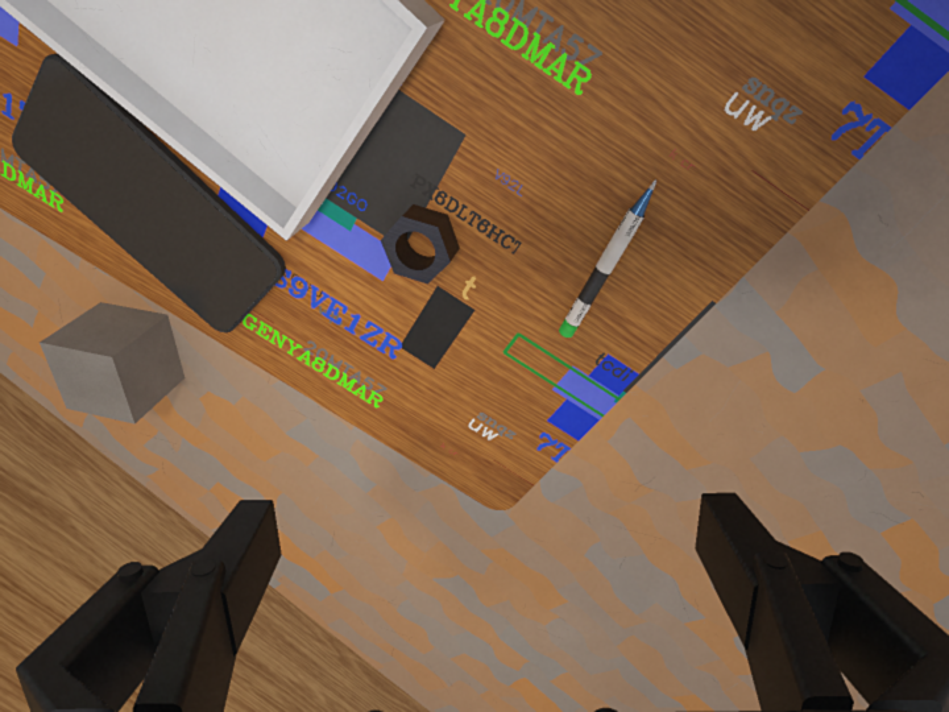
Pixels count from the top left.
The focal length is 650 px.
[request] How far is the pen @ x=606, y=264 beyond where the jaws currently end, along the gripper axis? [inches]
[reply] 6.6in.
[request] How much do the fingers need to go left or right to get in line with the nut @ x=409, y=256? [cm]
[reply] 3.8cm to the left.
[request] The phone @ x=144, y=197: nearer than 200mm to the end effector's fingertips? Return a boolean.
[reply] False
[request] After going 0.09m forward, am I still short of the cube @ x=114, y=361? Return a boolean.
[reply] True
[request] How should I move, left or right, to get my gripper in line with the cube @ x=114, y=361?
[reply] Left.
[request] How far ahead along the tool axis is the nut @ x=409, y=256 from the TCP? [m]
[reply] 0.193m.
